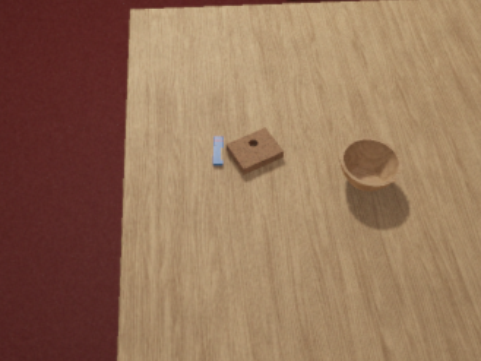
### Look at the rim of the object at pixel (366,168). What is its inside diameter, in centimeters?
8 cm

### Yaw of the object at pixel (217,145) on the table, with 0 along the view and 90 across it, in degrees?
3°

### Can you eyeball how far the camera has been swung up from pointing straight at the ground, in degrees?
35°

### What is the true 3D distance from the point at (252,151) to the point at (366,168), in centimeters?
18 cm

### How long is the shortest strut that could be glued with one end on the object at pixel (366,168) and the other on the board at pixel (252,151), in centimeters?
9 cm

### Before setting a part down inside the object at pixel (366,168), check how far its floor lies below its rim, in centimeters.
4 cm

